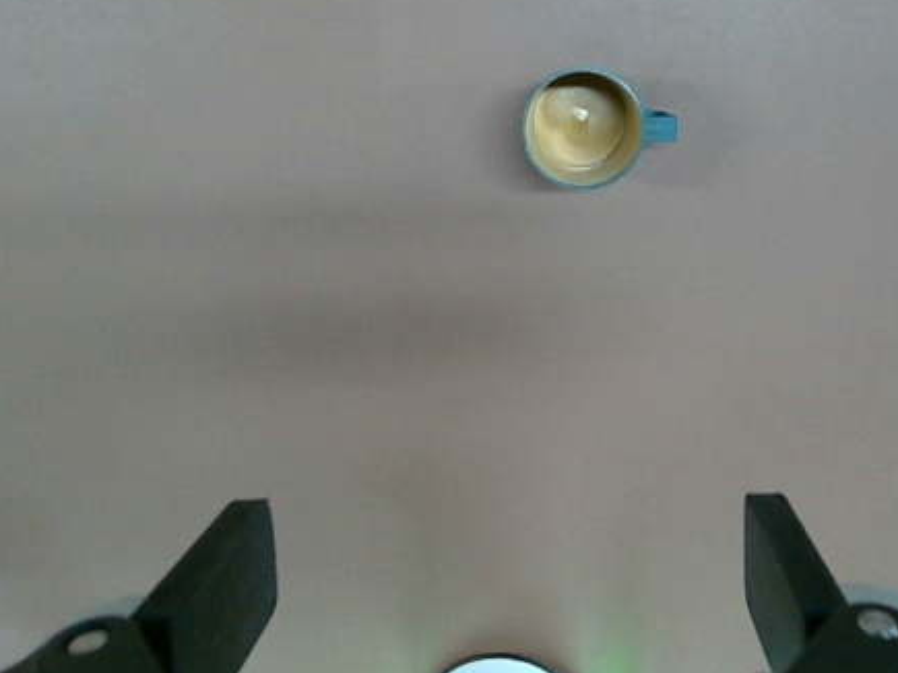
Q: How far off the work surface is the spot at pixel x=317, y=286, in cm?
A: Approximately 0.0 cm
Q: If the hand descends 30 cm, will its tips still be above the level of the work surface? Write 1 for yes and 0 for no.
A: 1
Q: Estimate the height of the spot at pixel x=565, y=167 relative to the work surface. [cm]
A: Approximately 2.6 cm
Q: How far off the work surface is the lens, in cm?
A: Approximately 63.0 cm
